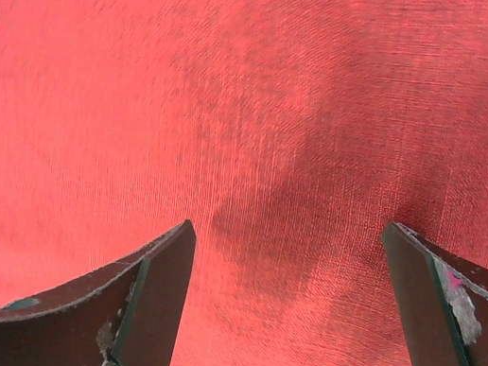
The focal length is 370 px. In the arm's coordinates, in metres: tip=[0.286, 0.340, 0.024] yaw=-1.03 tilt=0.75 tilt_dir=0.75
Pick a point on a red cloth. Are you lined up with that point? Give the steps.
Red cloth: pixel (290, 102)
Where the gripper would land, going straight down: (294, 226)
Gap right in the image ≈ -0.001 m
Gap up in the image ≈ 0.052 m
Image right, in the arm's axes = (cos(yaw), sin(yaw)) = (cos(-1.03), sin(-1.03)) = (0.515, -0.857)
Image up, in the arm's axes = (-sin(yaw), cos(yaw)) = (0.857, 0.515)
Move = gap right × image right + gap up × image up = -0.001 × (0.515, -0.857) + 0.052 × (0.857, 0.515) = (0.044, 0.028) m
Target = tip + move = (0.286, 0.340) + (0.044, 0.028) = (0.330, 0.368) m
Distance to move = √(0.044² + 0.028²) = 0.052 m
Lined up (within 0.02 m)? 0.052 ≥ 0.02, so no
